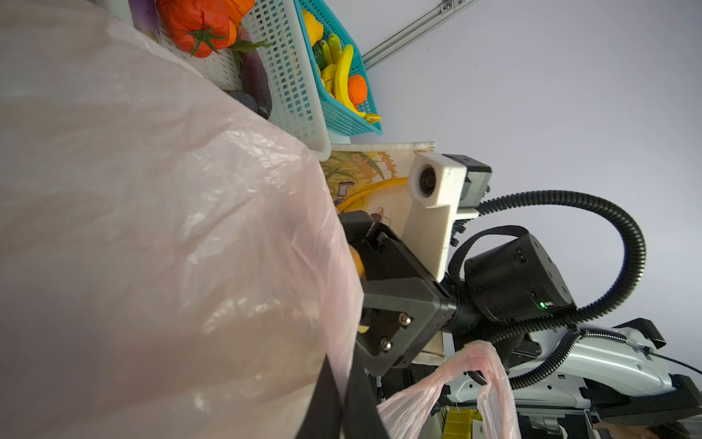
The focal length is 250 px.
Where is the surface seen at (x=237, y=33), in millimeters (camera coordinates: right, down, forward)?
(-168, -269, 387)

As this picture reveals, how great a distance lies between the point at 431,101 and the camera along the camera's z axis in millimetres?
726

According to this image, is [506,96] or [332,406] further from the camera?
[506,96]

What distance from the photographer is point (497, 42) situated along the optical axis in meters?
0.64

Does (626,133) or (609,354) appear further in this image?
(626,133)

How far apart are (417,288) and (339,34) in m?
0.69

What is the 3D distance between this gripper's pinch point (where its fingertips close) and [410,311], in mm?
68

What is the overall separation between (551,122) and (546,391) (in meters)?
0.56

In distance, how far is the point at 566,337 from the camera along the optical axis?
26.7 cm

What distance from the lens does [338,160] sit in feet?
1.40

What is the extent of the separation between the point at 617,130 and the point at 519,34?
0.31m

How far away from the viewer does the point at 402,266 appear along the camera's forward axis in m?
0.18

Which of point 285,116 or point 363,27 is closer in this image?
point 285,116

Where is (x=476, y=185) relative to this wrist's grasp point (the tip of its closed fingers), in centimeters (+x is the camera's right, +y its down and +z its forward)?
(9.0, -7.0, 7.3)

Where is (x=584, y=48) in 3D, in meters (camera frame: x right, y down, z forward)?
(0.555, -0.363, 0.569)

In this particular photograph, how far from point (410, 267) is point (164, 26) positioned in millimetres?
382

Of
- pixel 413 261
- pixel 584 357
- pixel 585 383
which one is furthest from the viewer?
pixel 585 383

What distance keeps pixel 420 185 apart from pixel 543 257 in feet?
0.36

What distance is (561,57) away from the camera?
1.930 ft

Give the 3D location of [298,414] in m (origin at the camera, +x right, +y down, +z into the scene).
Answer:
(-0.027, 0.110, 0.147)

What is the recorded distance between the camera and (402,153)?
15.97 inches

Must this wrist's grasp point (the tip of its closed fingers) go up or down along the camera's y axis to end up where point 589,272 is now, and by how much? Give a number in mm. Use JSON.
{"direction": "down", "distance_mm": 78}

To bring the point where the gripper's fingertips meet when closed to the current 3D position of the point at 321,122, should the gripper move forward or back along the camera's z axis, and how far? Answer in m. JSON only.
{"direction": "forward", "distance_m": 0.293}

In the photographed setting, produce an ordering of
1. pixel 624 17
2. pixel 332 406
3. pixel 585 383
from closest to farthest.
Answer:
pixel 332 406 < pixel 585 383 < pixel 624 17

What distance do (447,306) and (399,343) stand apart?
39mm

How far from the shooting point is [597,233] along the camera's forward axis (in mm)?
591

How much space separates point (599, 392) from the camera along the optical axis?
0.32 meters
